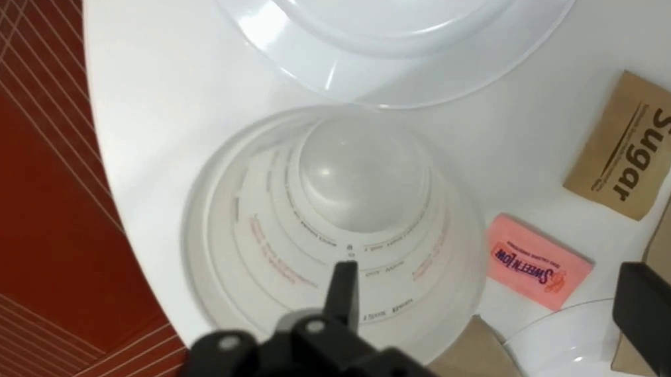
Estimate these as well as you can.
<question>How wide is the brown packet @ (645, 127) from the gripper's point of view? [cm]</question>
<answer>Measured across, the brown packet @ (645, 127) comes to 4.4 cm.</answer>
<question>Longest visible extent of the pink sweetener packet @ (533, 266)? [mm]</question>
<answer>A ruler laid along the pink sweetener packet @ (533, 266) would read about 57 mm.</answer>
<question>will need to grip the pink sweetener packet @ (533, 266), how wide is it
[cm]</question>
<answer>Width-wise, the pink sweetener packet @ (533, 266) comes in at 3.4 cm.</answer>
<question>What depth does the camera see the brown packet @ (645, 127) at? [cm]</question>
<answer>Seen from the camera, the brown packet @ (645, 127) lies at a depth of 23.8 cm.</answer>
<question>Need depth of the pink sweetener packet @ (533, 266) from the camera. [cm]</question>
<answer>The pink sweetener packet @ (533, 266) sits 26.4 cm from the camera.</answer>
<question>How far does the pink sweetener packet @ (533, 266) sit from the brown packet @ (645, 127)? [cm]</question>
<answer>The pink sweetener packet @ (533, 266) lies at a distance from the brown packet @ (645, 127) of about 8.9 cm.</answer>
